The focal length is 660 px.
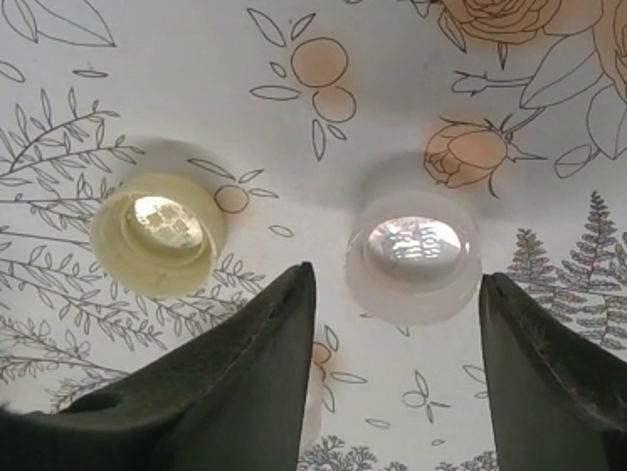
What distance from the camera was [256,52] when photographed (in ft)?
0.48

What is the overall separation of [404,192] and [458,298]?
0.03 metres

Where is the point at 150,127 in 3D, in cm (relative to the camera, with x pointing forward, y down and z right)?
(16.0, -2.6, -3.8)

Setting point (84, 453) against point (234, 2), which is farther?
point (234, 2)

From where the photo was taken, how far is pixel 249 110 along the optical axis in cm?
15.3

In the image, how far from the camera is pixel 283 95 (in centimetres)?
14.9

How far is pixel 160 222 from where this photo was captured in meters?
0.17

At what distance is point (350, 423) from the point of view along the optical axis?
0.666ft

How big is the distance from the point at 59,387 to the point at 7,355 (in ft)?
0.06

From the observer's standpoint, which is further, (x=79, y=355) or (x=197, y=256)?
(x=79, y=355)

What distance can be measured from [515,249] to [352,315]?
48mm

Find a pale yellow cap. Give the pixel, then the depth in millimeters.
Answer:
(158,231), 175 millimeters

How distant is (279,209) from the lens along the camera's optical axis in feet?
0.55

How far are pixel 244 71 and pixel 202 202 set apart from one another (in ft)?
0.11

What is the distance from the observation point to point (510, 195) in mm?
153

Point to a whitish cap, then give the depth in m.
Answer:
[414,248], 0.166 m

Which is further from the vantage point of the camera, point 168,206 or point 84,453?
point 168,206

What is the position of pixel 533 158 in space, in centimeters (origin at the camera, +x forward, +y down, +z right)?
(14.7, -1.8, 5.1)

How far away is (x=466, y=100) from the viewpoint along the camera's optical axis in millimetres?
143
